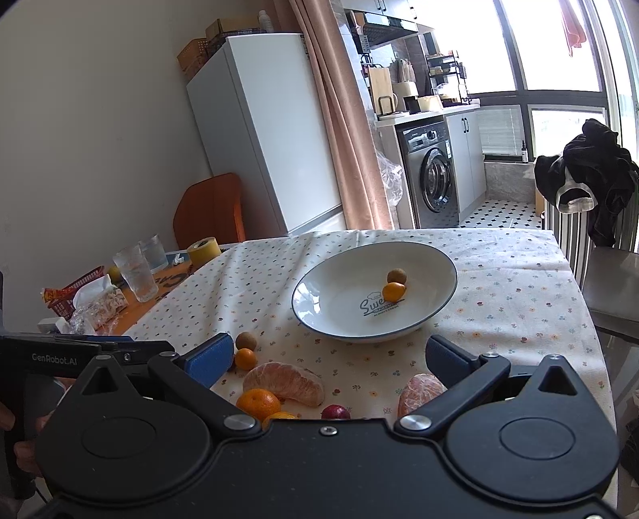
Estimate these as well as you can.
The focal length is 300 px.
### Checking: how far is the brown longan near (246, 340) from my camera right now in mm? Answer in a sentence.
That's 357 mm.

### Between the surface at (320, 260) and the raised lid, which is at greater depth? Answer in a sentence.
I'd need a view that shows the raised lid, and this one doesn't.

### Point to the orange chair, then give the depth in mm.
(210, 211), 1327 mm

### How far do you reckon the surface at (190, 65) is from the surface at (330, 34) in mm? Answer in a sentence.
It comes to 704 mm.

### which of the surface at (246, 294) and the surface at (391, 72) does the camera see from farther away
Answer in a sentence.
The surface at (391, 72) sits farther back.

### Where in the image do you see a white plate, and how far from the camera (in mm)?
(319, 312), 381 mm

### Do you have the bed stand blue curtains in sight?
No

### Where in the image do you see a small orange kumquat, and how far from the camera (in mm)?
(394, 291), 364 mm

